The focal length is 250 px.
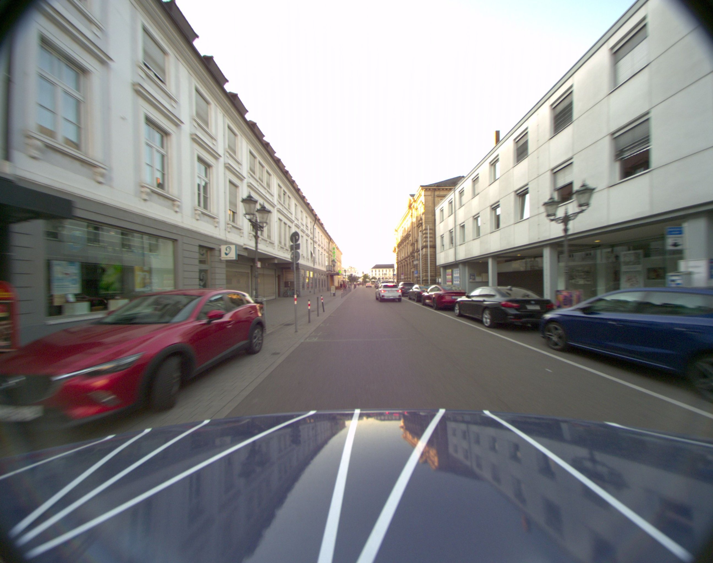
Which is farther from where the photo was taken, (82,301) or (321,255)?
(321,255)

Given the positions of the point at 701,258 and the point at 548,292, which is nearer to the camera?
the point at 701,258

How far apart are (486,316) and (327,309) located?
10370 millimetres

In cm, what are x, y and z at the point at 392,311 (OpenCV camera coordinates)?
(193, 153, 1387)

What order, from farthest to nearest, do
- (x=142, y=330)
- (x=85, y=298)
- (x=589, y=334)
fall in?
(x=85, y=298)
(x=589, y=334)
(x=142, y=330)

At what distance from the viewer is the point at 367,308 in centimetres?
1621

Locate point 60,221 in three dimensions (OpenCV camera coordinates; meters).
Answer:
(-5.42, -1.13, 4.57)

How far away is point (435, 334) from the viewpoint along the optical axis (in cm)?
791

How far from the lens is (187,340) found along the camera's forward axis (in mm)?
3658

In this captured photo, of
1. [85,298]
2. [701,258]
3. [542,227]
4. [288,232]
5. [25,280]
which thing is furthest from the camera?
[288,232]

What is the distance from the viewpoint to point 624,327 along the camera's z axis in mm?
4084

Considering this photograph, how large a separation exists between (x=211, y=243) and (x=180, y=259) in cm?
220

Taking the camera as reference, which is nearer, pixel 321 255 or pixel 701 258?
pixel 701 258

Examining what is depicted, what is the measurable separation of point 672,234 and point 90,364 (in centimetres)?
1416

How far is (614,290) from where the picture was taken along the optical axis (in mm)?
16480

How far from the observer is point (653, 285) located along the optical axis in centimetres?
1334

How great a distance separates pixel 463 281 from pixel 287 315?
20.1 metres

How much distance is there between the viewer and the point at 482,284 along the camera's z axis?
86.0ft

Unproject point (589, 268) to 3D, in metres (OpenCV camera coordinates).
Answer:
(13.60, -0.90, 14.72)

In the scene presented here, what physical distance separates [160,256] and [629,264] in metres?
21.4

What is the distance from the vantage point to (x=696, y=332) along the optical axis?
3.24m

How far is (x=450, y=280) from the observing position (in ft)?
102

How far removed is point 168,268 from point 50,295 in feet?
11.6
